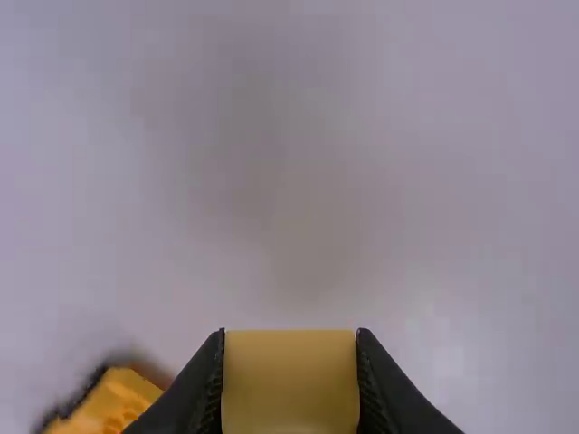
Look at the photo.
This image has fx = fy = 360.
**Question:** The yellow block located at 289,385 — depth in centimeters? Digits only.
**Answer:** 7.8

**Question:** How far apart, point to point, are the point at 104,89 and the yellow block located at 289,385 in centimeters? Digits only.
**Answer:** 11.9

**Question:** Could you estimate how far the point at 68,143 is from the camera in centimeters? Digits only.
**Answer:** 13.6

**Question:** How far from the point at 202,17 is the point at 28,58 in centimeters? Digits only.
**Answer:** 6.5

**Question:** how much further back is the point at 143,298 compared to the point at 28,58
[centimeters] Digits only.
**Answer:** 3.6

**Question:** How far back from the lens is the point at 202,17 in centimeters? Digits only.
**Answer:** 11.9

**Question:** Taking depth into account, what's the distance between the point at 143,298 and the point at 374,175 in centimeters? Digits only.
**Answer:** 11.5

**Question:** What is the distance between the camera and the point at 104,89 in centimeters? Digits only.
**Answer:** 12.8

